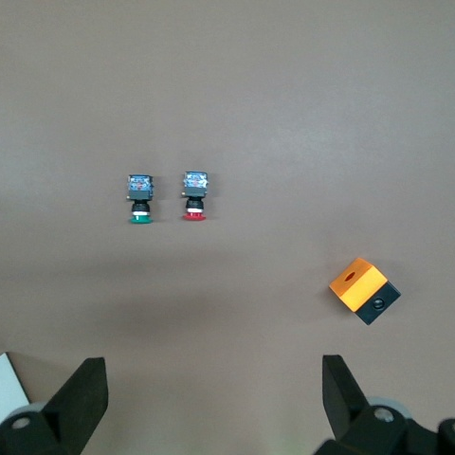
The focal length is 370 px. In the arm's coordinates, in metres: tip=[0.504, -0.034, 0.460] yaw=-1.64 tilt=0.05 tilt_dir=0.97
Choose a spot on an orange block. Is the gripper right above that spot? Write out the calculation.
Orange block: at (363, 290)
Spot straight below the gripper: (241, 238)
Error right in the image ≈ 0.190 m
Error up in the image ≈ -0.073 m
Image right, in the arm's axes = (cos(yaw), sin(yaw)) = (cos(-1.64), sin(-1.64)) = (-0.069, -0.998)
Image up, in the arm's axes = (-sin(yaw), cos(yaw)) = (0.998, -0.069)
Move = error right × image right + error up × image up = 0.190 × (-0.069, -0.998) + (-0.073) × (0.998, -0.069) = (-0.086, -0.185) m
New position = tip + move = (0.504, -0.034) + (-0.086, -0.185) = (0.418, -0.219) m
Distance to move = √((-0.086)² + (-0.185)²) = 0.204 m
Lined up (within 0.02 m)? 0.204 ≥ 0.02, so no
